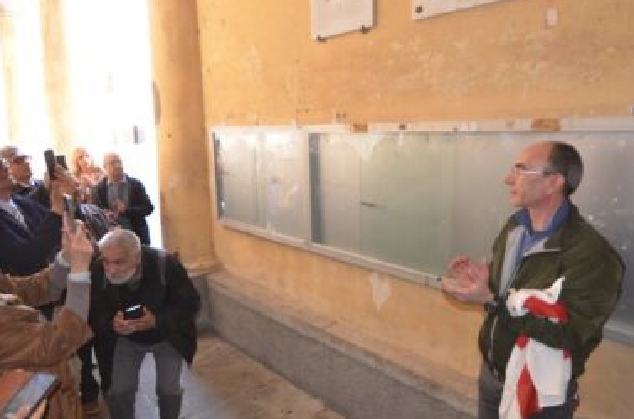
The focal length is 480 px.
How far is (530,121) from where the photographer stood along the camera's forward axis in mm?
2262

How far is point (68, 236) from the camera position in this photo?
7.14ft

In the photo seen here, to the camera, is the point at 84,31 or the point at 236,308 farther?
the point at 84,31

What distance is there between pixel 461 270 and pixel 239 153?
2638mm

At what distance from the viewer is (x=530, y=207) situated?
193 cm

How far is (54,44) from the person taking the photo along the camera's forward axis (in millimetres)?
6148

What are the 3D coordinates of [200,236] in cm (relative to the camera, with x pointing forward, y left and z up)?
(475, 119, -27)

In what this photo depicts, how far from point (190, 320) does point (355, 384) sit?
3.91 feet

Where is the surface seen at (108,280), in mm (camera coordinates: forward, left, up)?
(2616, 1183, -399)

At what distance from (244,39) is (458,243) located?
2463 mm

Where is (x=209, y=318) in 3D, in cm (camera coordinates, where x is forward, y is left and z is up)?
(460, 107, -107)

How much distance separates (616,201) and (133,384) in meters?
2.64

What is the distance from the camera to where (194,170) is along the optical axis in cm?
468

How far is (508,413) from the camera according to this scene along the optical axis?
6.19ft

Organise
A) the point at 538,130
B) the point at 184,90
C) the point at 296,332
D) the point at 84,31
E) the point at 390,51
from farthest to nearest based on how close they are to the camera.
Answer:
1. the point at 84,31
2. the point at 184,90
3. the point at 296,332
4. the point at 390,51
5. the point at 538,130

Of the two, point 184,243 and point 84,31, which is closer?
point 184,243

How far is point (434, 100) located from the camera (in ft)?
8.88

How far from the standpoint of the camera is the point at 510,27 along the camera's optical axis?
2.33m

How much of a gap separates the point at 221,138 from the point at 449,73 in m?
2.41

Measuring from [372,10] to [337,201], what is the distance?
1246 mm

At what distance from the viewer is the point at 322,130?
337 cm

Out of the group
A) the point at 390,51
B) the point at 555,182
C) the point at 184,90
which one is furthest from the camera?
the point at 184,90

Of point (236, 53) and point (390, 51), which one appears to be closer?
point (390, 51)
